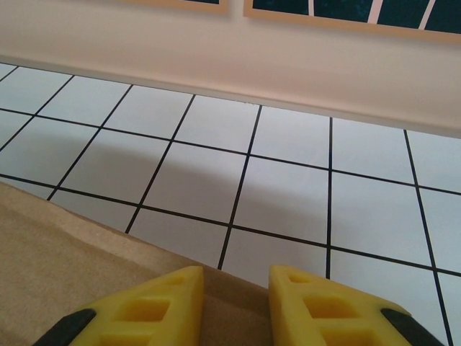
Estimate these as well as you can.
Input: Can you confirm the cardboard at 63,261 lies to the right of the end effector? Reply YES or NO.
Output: NO
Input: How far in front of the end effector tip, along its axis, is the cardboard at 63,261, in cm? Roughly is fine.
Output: 2 centimetres
